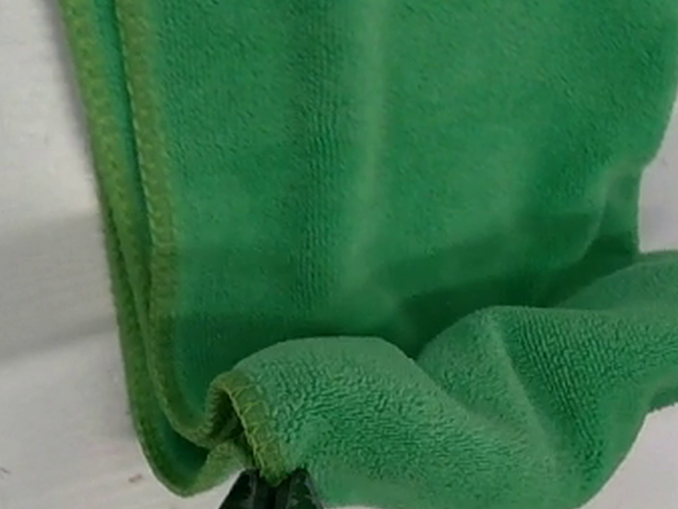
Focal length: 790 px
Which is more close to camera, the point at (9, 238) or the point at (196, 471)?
the point at (9, 238)
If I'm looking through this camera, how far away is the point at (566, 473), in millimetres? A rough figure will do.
170 mm
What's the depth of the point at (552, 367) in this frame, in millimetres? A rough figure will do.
176 mm
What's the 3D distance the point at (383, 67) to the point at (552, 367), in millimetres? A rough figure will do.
78 mm
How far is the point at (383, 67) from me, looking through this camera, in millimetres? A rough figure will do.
186 mm
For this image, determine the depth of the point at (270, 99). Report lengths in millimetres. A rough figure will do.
175 mm
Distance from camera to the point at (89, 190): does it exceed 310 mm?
no
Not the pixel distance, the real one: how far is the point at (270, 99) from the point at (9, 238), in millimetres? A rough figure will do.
64 mm
